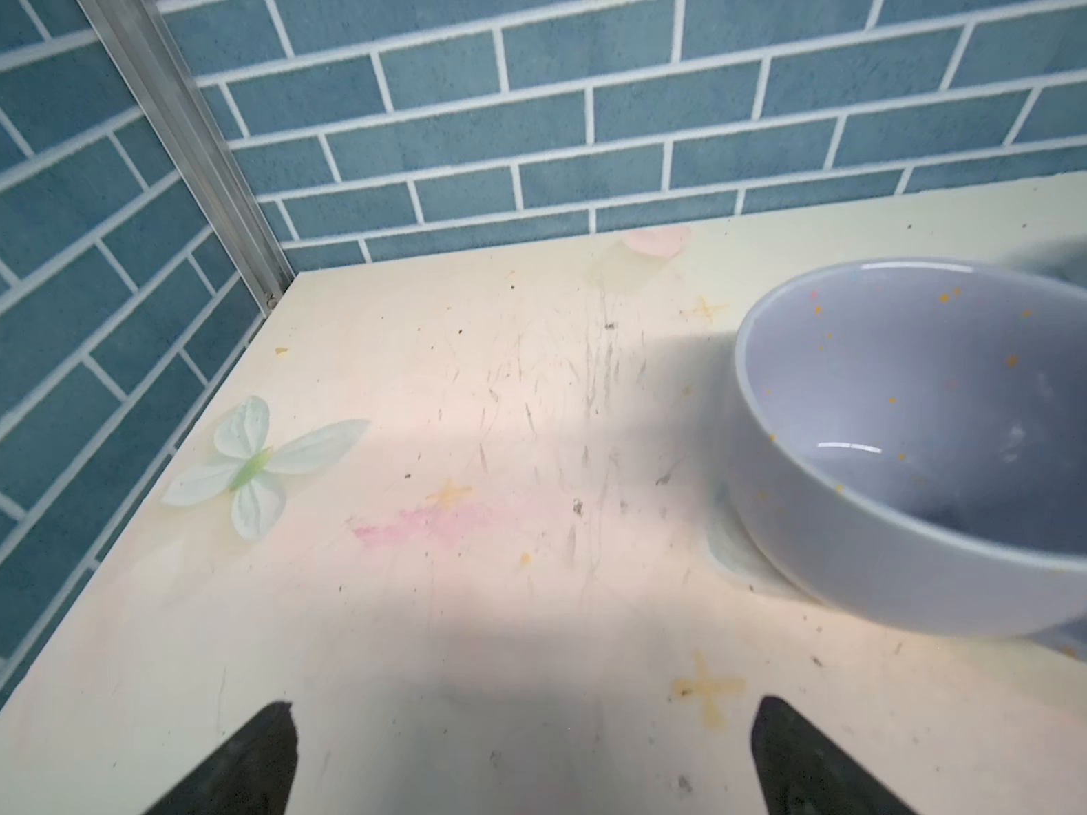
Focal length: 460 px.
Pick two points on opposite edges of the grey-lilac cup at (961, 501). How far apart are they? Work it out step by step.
Physical size ≈ 11.3 cm
Opposite edges: (960, 635), (965, 262)
Size in pixels = sqrt((965 - 960)^2 + (635 - 262)^2) = 373 px
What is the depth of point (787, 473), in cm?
12.3
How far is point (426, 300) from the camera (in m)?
0.36
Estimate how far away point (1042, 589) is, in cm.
10.4
